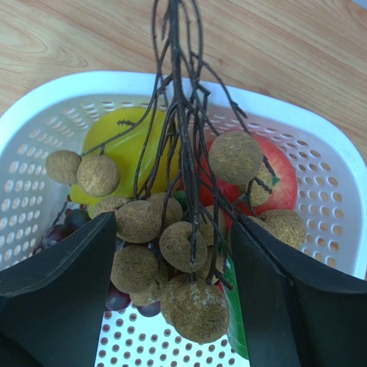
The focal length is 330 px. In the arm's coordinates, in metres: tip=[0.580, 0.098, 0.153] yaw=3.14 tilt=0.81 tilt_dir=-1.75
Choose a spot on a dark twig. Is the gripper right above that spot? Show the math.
Dark twig: pixel (193, 239)
Where the gripper would land: (164, 212)
Error right in the picture ~ 0.009 m
Error up in the picture ~ -0.010 m
Picture right, in the arm's axes = (cos(yaw), sin(yaw)) = (cos(3.14), sin(3.14)) = (-1.000, 0.002)
Picture up, in the arm's axes = (-sin(yaw), cos(yaw)) = (-0.002, -1.000)
Move = error right * picture right + error up * picture up = 0.009 * (-1.000, 0.002) + (-0.010) * (-0.002, -1.000) = (-0.009, 0.010) m
Goal = tip + move = (0.580, 0.098) + (-0.009, 0.010) = (0.571, 0.108) m
Distance to move = sqrt((-0.009)**2 + 0.010**2) = 0.013 m
Lined up (within 0.02 m)? 0.013 < 0.02, so yes
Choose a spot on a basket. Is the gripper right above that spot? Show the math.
Basket: pixel (4, 153)
Where the gripper would land: (164, 212)
Error right in the picture ~ -0.083 m
Error up in the picture ~ 0.031 m
Picture right, in the arm's axes = (cos(yaw), sin(yaw)) = (cos(3.14), sin(3.14)) = (-1.000, 0.002)
Picture up, in the arm's axes = (-sin(yaw), cos(yaw)) = (-0.002, -1.000)
Move = error right * picture right + error up * picture up = -0.083 * (-1.000, 0.002) + 0.031 * (-0.002, -1.000) = (0.083, -0.031) m
Goal = tip + move = (0.580, 0.098) + (0.083, -0.031) = (0.663, 0.067) m
Distance to move = sqrt(0.083**2 + (-0.031)**2) = 0.089 m
Lined up (within 0.02 m)? 0.089 >= 0.02, so no
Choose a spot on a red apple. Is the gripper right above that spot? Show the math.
Red apple: pixel (279, 179)
Where the gripper would land: (164, 212)
Error right in the picture ~ 0.077 m
Error up in the picture ~ 0.013 m
Picture right, in the arm's axes = (cos(yaw), sin(yaw)) = (cos(3.14), sin(3.14)) = (-1.000, 0.002)
Picture up, in the arm's axes = (-sin(yaw), cos(yaw)) = (-0.002, -1.000)
Move = error right * picture right + error up * picture up = 0.077 * (-1.000, 0.002) + 0.013 * (-0.002, -1.000) = (-0.077, -0.013) m
Goal = tip + move = (0.580, 0.098) + (-0.077, -0.013) = (0.503, 0.085) m
Distance to move = sqrt((-0.077)**2 + (-0.013)**2) = 0.078 m
Lined up (within 0.02 m)? 0.078 >= 0.02, so no
